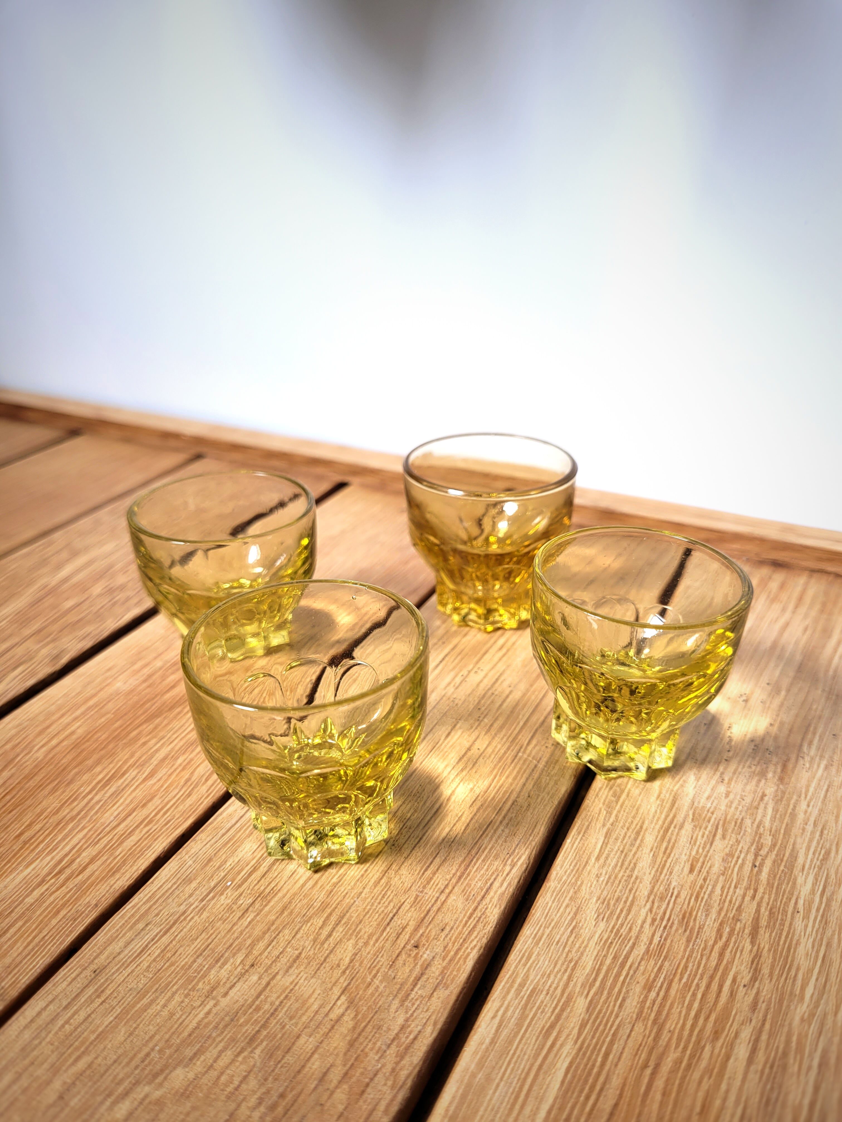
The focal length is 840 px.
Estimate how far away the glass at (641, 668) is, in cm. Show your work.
Opposite edges: (641, 528), (641, 779)
True size: about 6.7 cm
Apparent size = 779 - 528 = 251 px
Distance from the camera = focal length * true size / apparent size = 840 * 6.7 / 251 = 22.4 cm
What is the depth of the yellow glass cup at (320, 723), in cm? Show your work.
Opposite edges: (307, 580), (309, 869)
True size: about 6.9 cm
Apparent size = sqrt((309 - 307)^2 + (869 - 580)^2) = 289 px
Distance from the camera = focal length * true size / apparent size = 840 * 6.9 / 289 = 20.1 cm
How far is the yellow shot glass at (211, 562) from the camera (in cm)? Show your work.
Opposite edges: (141, 575), (313, 497)
True size: about 6.0 cm
Apparent size = sqrt((313 - 141)^2 + (575 - 497)^2) = 189 px
Distance from the camera = focal length * true size / apparent size = 840 * 6.0 / 189 = 26.7 cm
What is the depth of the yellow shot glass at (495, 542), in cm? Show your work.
Opposite edges: (490, 433), (490, 631)
True size: about 6.8 cm
Apparent size = 631 - 433 = 198 px
Distance from the camera = focal length * true size / apparent size = 840 * 6.8 / 198 = 28.8 cm
